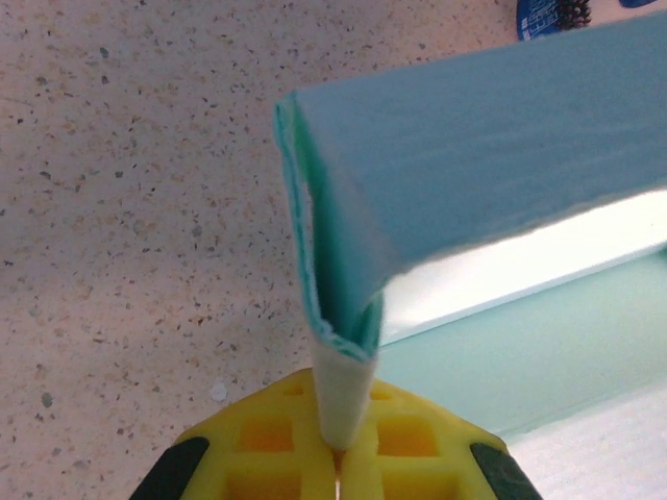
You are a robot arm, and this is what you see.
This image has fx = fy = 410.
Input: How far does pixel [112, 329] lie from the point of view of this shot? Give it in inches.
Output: Maybe 6.4in.
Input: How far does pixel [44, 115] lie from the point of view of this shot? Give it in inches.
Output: Maybe 6.3in.
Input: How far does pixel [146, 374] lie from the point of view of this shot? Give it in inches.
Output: Maybe 6.6in.
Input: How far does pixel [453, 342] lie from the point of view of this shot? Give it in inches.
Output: Maybe 5.9in.
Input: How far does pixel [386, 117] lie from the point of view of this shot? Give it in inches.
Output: Maybe 2.4in.
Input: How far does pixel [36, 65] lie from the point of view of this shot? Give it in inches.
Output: Maybe 6.3in.
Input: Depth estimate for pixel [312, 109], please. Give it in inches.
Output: Pixel [312, 109] sits about 2.4in away.
